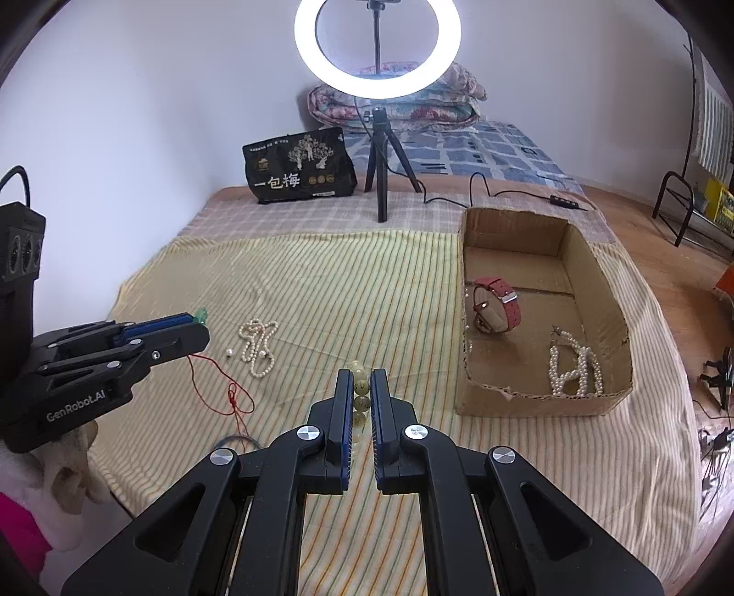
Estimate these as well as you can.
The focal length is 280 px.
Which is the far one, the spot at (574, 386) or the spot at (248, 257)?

spot at (248, 257)

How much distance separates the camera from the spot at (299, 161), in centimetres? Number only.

52.2

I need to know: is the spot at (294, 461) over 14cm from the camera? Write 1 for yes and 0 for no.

0

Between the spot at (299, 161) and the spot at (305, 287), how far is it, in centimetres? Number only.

31.6

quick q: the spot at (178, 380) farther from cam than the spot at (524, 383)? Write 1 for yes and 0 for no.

1

